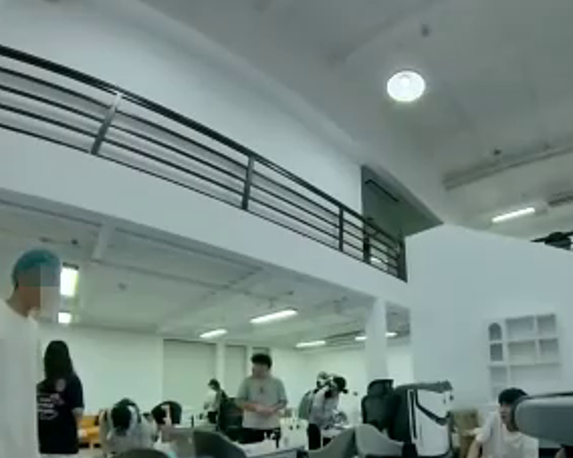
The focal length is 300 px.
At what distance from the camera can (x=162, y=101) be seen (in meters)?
3.757

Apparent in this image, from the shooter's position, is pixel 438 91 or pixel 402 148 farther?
pixel 402 148

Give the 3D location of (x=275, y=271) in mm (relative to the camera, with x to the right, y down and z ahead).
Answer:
(-144, 510, 3842)

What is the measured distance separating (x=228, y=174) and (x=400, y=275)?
3957mm

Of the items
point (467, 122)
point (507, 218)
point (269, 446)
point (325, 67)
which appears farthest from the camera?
point (507, 218)

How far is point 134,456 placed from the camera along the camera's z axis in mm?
1847

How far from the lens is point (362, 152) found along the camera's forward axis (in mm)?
6091

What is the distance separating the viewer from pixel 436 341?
174.75 inches

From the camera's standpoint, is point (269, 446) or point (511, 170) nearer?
point (269, 446)

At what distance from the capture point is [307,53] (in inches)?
220.51

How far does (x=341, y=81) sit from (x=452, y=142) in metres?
3.351

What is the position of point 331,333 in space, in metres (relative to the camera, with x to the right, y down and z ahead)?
(1.158, 2.790, 7.889)

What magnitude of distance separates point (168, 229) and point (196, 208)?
38.2 centimetres

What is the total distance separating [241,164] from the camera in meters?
4.058

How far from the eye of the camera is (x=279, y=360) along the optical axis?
821.1cm

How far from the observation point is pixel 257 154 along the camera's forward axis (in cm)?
427.8

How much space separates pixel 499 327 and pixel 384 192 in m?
5.579
